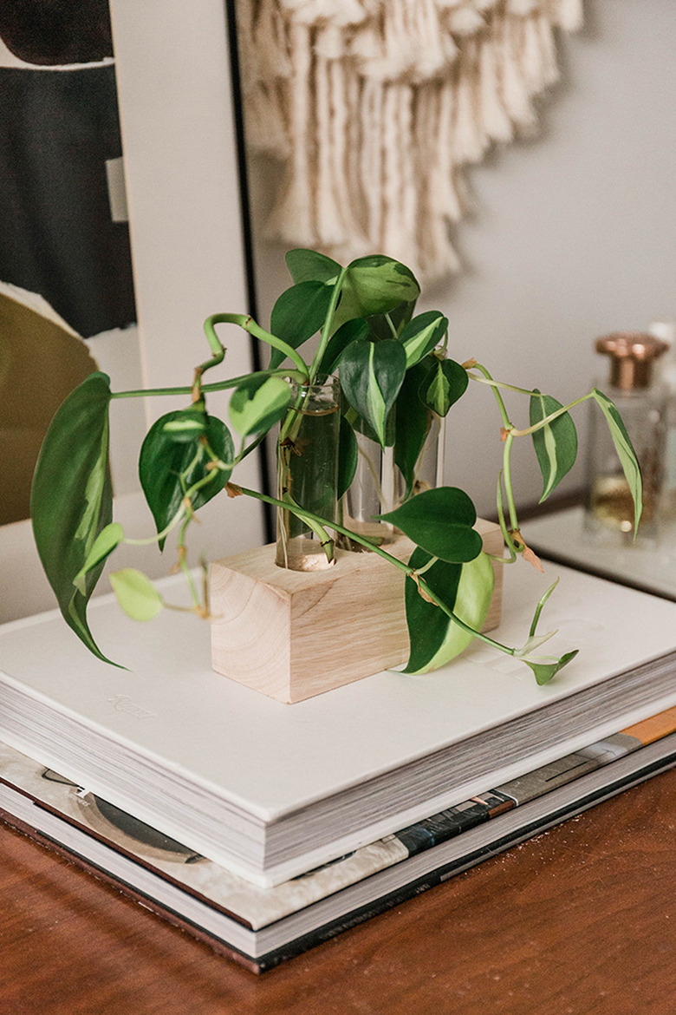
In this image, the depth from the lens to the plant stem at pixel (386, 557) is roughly 89 cm.
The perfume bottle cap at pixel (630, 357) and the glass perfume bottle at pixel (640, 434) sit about 6 cm from each other.
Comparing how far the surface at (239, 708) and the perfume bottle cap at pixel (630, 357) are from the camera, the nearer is the surface at (239, 708).
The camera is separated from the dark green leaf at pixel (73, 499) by 83 cm.
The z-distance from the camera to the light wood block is 90 cm.
